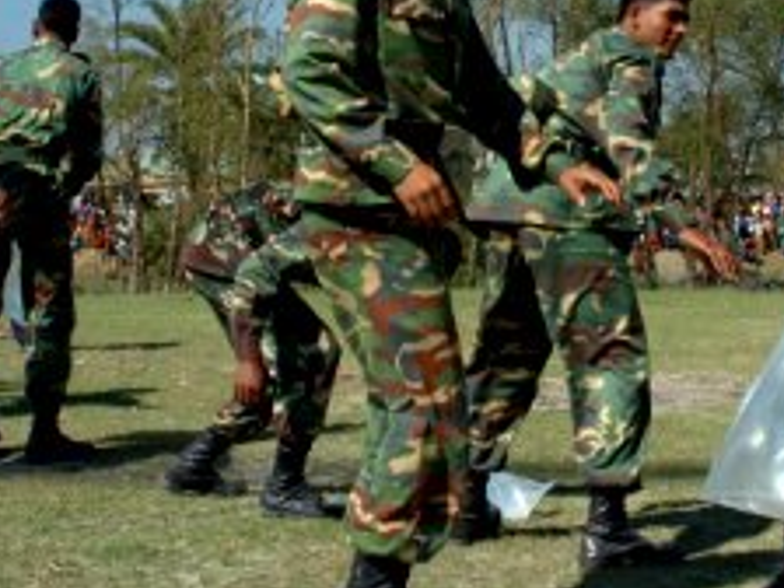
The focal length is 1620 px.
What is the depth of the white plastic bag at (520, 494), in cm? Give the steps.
Opposite edges: (486, 485), (554, 485)
Actual span ≈ 24.8 cm
Apparent span = 554 - 486 = 68 px
Depth = focal length * actual span / apparent span = 1620 * 24.8 / 68 = 590.8 cm
